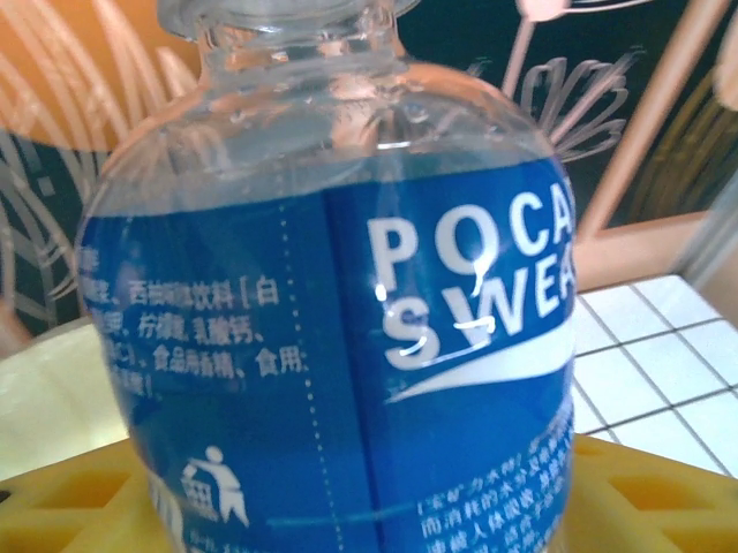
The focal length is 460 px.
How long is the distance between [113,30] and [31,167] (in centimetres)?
12.4

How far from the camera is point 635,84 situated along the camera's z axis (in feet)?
1.549

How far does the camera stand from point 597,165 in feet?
1.773

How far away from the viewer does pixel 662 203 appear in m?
0.637

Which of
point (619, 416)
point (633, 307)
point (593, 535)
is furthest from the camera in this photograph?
point (633, 307)

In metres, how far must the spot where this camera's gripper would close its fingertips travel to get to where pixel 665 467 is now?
0.051

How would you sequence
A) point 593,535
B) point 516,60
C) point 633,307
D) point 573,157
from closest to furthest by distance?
1. point 593,535
2. point 516,60
3. point 573,157
4. point 633,307

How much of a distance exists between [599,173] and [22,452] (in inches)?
23.83

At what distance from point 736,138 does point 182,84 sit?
670mm

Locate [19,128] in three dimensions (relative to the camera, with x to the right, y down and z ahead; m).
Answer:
(-0.245, -0.106, 0.318)

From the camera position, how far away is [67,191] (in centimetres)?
36.0

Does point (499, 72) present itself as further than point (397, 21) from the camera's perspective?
Yes

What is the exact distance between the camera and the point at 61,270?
0.407m

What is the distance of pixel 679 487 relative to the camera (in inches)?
2.69

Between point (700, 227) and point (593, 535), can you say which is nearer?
point (593, 535)

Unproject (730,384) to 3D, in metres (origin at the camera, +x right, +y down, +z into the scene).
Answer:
(0.485, 0.140, 0.602)

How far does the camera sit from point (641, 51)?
443 mm

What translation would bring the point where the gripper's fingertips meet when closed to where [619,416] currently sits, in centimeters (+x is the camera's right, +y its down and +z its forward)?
(31.1, 13.6, 46.5)

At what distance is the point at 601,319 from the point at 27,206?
69.9cm

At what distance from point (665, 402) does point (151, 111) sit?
656mm

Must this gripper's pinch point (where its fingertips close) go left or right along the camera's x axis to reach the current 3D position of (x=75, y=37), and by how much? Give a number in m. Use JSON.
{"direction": "left", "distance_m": 0.190}

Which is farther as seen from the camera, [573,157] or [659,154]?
[659,154]

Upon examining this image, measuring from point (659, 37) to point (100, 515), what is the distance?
0.563 metres

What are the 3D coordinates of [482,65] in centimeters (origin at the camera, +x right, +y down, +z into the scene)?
(10.2, -18.8, 39.9)

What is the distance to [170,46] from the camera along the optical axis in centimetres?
31.3

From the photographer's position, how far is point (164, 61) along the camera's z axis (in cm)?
31.8

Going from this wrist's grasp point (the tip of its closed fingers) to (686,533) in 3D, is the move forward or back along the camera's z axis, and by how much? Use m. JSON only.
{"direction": "back", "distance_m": 0.036}
